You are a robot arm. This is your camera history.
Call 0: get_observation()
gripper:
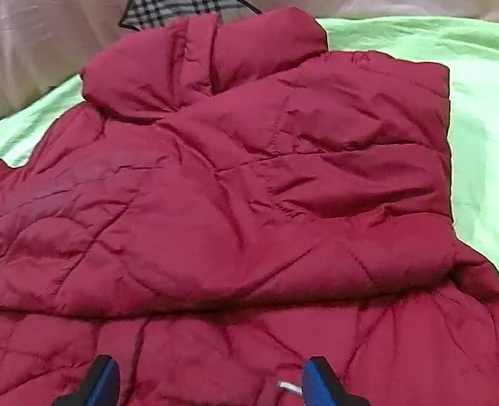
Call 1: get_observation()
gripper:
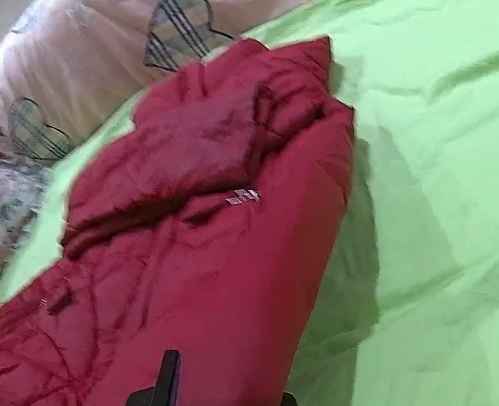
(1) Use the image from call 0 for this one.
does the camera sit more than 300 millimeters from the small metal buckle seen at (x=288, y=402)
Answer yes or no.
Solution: no
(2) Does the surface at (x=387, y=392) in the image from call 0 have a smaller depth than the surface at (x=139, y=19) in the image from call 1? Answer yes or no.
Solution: yes
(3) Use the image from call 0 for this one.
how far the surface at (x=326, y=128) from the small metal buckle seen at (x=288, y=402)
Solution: 159 millimeters
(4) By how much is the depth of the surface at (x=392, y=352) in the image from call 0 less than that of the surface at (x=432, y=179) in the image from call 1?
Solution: 104 millimeters
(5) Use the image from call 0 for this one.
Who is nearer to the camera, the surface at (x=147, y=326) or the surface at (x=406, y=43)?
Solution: the surface at (x=147, y=326)
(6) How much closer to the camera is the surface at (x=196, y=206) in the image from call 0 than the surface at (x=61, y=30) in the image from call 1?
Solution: 413 millimeters
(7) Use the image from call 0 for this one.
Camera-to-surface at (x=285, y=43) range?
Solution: 322 millimeters
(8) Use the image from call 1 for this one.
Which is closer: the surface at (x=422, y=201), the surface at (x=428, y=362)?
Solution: the surface at (x=428, y=362)
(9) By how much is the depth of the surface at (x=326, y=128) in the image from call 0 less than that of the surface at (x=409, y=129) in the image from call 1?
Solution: 80 millimeters
